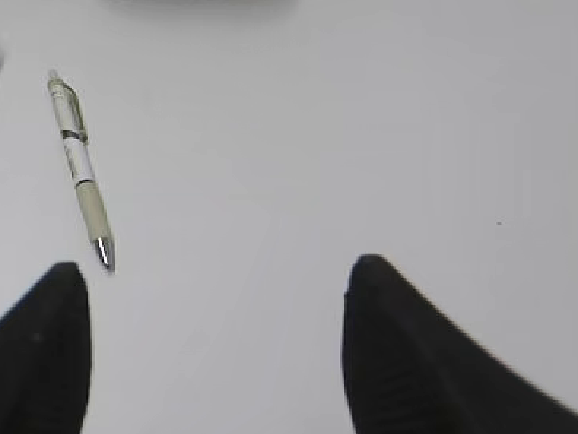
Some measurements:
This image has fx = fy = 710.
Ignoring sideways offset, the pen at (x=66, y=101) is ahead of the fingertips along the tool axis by 31.6cm.
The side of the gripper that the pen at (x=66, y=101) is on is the left.
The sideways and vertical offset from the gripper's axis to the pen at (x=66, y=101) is 8.9cm to the left and 7.1cm down.
